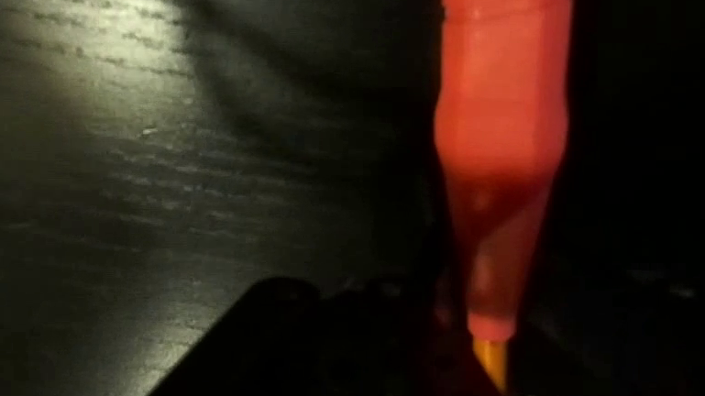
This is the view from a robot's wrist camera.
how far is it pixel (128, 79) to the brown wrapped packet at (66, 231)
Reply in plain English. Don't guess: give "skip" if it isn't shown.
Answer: skip
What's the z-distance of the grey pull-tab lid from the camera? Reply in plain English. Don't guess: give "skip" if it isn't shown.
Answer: skip
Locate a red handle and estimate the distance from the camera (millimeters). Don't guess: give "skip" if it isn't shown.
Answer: (506, 66), 126 mm
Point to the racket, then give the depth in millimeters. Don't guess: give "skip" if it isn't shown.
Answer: skip
